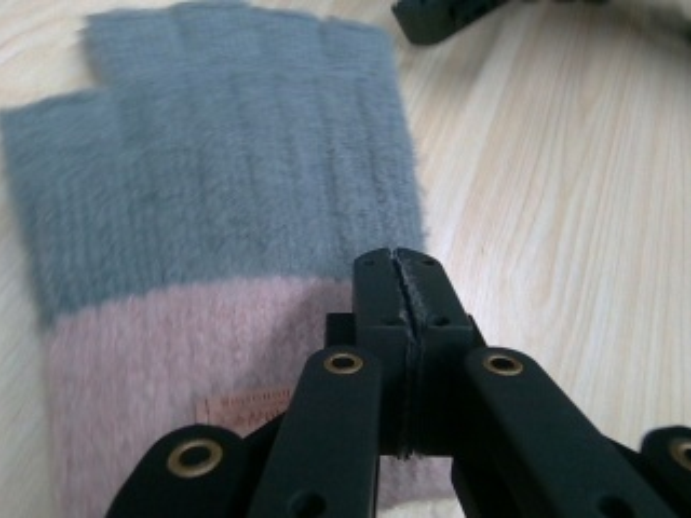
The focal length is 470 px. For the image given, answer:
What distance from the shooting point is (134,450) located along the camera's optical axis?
11.0cm

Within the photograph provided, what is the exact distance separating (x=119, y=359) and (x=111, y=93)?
89mm

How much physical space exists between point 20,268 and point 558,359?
161 mm

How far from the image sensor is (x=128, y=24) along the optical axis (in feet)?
0.520

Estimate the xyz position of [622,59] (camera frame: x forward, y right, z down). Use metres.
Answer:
(0.240, 0.145, -0.104)

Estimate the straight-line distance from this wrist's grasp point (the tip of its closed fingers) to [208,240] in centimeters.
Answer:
4.7

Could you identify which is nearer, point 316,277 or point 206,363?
point 206,363

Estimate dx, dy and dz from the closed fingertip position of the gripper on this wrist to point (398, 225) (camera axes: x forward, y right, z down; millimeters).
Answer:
(44, 7, -19)

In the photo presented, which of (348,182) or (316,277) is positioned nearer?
(316,277)

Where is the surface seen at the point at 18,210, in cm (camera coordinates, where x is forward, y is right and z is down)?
(12.6, -8.7, -1.3)

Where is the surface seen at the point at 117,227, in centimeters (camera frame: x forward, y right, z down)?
(11.0, -5.3, -0.7)

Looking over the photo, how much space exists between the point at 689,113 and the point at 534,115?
0.104 meters

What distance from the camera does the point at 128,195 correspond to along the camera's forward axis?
0.117 m

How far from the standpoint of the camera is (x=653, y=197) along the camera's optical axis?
0.203 m

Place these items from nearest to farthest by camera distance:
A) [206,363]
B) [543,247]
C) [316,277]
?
[206,363] → [316,277] → [543,247]

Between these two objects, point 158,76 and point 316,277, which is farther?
point 158,76

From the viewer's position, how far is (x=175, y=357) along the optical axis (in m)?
0.098

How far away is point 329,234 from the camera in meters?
0.139

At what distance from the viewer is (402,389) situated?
3.18 inches

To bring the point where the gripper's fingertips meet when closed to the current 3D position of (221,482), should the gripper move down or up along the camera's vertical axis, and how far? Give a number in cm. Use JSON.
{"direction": "down", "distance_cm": 1.8}

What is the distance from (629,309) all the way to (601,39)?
15.3cm

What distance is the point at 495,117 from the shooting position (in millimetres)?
194

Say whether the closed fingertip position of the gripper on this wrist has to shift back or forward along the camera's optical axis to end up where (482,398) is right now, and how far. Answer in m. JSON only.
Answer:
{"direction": "back", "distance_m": 0.048}

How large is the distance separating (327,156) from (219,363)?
83 mm

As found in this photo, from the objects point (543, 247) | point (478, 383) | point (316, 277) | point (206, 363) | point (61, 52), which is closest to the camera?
point (478, 383)

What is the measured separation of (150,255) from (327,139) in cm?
7.6

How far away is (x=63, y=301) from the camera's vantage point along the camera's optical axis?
119mm
